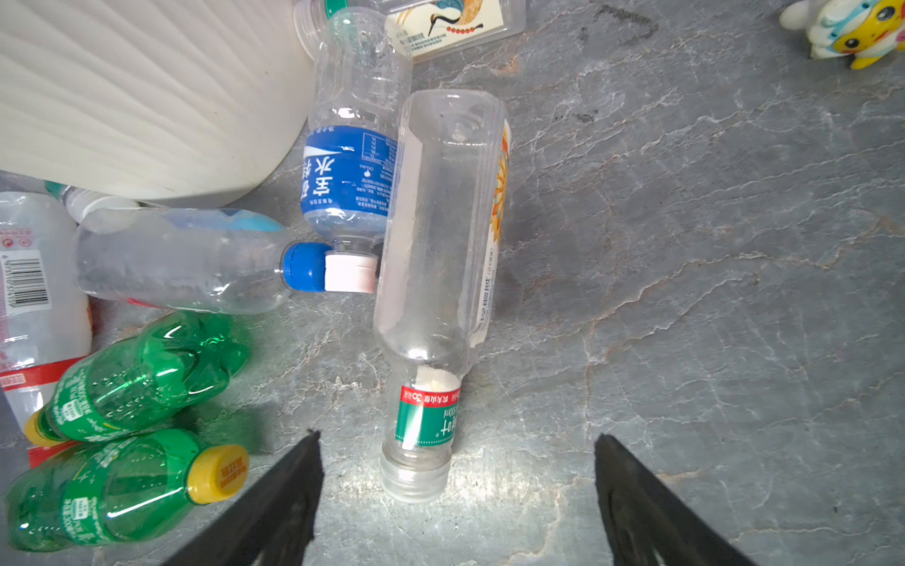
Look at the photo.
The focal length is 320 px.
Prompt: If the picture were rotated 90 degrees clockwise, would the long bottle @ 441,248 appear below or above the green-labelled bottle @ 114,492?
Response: below

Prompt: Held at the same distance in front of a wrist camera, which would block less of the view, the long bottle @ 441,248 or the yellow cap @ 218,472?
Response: the yellow cap

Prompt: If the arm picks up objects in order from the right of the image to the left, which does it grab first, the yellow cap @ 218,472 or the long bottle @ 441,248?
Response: the long bottle

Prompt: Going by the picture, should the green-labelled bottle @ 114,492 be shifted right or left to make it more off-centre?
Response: left

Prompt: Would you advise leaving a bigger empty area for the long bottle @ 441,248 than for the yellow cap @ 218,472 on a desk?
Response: yes

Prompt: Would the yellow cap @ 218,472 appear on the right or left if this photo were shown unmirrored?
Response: left

